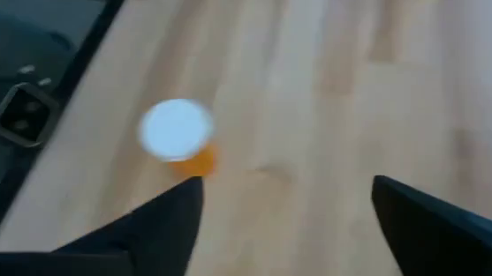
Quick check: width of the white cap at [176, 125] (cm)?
5.0 cm
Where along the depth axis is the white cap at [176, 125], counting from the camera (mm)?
202 mm
